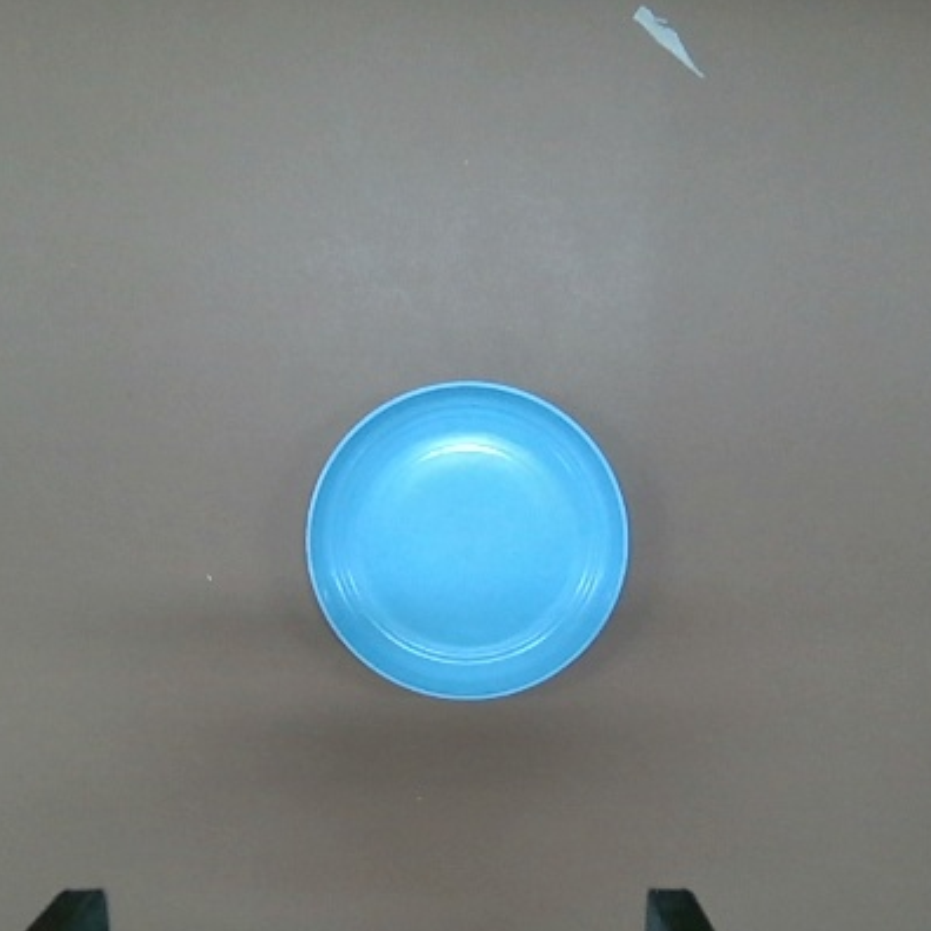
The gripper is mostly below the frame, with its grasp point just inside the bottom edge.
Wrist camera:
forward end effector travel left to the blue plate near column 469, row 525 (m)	0.416
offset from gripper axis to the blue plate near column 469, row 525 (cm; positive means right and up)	[+2.9, +5.1]
